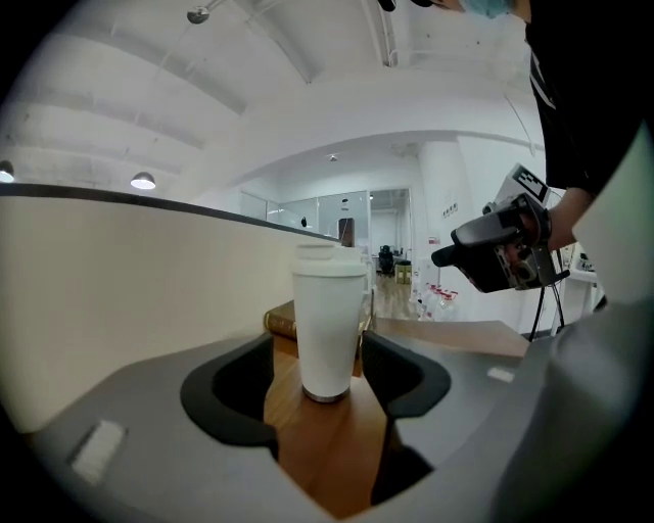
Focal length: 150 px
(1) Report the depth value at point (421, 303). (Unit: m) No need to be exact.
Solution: 1.9 m
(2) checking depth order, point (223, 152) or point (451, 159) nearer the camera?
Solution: point (451, 159)
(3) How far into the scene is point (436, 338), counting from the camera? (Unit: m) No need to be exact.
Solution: 0.3 m
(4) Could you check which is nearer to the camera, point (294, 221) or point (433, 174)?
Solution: point (433, 174)
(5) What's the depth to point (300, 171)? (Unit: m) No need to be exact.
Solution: 3.9 m
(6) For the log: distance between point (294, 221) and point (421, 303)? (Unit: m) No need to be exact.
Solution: 3.5 m
